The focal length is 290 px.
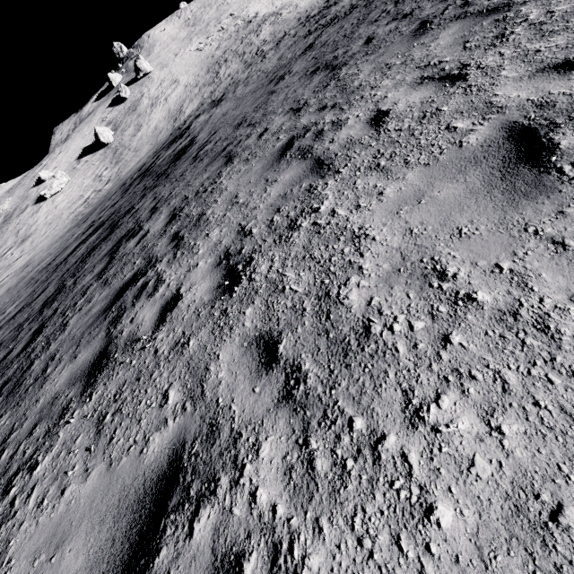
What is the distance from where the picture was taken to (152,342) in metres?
3.46

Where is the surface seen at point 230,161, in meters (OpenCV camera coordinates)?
(-1.44, -3.20, 7.35)

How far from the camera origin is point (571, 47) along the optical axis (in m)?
3.09

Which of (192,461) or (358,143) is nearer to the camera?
(192,461)

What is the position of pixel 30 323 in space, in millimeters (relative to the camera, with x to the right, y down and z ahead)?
(-6823, 965, 7621)

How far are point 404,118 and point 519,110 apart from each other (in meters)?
1.41

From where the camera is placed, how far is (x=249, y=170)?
5930 mm

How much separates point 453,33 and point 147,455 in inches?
300

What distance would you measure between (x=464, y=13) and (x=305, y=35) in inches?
722

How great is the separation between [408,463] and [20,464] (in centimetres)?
405

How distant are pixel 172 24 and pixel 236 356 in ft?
283

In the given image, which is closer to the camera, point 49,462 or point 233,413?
point 233,413

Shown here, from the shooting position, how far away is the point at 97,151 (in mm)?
37875

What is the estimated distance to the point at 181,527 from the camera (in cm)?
180

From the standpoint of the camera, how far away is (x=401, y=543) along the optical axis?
4.28 feet

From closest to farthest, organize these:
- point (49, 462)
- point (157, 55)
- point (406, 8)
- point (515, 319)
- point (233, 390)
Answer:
point (515, 319)
point (233, 390)
point (49, 462)
point (406, 8)
point (157, 55)

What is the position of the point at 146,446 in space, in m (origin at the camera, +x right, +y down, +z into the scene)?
(-1.17, 1.33, 2.39)

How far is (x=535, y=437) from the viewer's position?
1317 mm

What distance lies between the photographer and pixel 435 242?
7.48 ft

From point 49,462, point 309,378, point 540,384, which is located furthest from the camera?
point 49,462

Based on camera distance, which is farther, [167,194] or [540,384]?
[167,194]

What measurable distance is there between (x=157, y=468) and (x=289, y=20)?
136 ft

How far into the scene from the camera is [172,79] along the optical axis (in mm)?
41344
